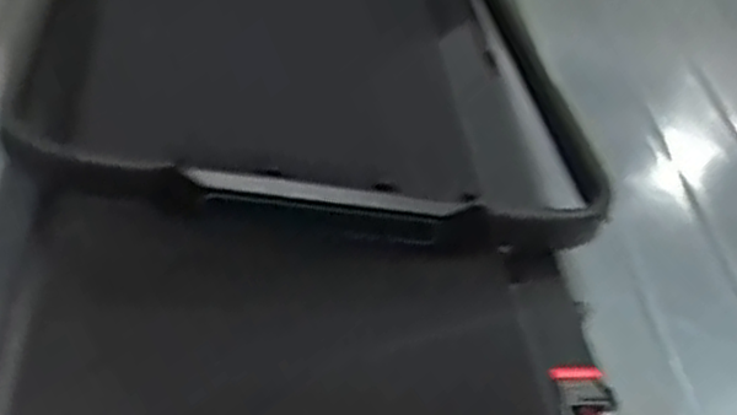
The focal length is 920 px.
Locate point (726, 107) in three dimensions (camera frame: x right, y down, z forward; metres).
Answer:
(0.455, -0.126, 1.237)

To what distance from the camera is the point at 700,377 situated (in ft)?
2.753

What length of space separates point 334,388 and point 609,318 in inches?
12.63

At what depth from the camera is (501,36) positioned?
1.233m

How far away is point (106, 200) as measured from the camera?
2.336ft

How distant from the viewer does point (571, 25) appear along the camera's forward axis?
1382mm

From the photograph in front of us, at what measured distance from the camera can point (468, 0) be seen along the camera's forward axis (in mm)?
1293

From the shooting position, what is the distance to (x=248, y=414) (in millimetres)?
674

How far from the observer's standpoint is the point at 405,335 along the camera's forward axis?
69.5 cm

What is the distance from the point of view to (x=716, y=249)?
102.8cm

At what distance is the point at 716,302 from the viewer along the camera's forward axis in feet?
3.156

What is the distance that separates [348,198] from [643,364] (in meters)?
0.312

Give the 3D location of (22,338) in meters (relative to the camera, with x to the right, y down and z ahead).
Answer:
(-0.252, 0.095, 0.651)

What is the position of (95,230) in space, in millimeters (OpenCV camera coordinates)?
(-210, 18, 695)

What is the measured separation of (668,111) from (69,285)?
0.908 metres
